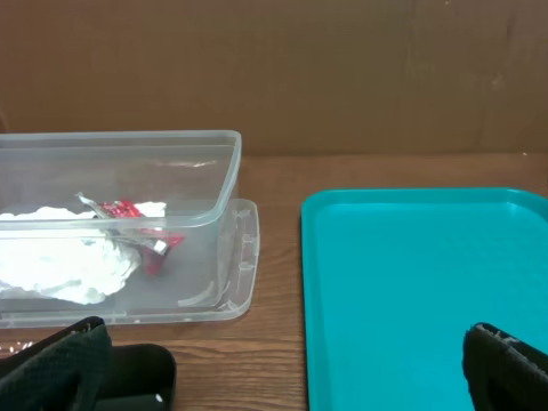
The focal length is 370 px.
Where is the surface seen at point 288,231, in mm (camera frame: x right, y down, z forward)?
(17, 29, 425)

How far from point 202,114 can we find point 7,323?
0.38 m

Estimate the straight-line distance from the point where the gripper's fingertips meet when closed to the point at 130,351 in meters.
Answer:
0.19

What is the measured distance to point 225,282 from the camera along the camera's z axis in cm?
34.8

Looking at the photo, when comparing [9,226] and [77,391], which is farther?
[9,226]

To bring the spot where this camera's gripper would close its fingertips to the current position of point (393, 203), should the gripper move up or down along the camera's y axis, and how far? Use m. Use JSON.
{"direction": "up", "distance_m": 0.036}

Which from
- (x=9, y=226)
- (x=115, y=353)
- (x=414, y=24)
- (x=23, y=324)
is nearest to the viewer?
(x=115, y=353)

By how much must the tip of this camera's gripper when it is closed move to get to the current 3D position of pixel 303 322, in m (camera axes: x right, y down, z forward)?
(0.022, 0.064, 0.216)

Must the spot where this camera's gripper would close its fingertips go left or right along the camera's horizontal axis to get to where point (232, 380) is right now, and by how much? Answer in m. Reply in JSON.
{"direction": "left", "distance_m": 0.033}

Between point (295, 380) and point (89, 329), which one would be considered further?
point (295, 380)

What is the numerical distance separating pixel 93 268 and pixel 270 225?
7.68 inches

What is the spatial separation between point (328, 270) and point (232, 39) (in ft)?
1.18

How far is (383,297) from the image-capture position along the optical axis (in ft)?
1.08

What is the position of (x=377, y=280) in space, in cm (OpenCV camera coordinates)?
(9.8, 7.1, 34.8)

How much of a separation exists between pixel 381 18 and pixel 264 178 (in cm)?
27.6

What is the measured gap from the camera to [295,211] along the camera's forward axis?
1.516ft

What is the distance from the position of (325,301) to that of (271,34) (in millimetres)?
383

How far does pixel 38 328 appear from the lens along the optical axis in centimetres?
31.3

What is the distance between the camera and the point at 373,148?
0.61 m

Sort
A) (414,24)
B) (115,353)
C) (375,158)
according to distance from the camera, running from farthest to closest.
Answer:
(375,158) > (414,24) > (115,353)

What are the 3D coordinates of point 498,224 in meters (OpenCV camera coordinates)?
(0.261, 0.022, 0.418)

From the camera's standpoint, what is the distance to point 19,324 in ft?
1.02

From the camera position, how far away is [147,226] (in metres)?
0.26

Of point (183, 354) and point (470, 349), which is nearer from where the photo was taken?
point (470, 349)

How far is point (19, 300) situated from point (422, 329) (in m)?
0.33

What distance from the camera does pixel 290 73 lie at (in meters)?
0.55

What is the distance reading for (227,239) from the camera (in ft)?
1.11
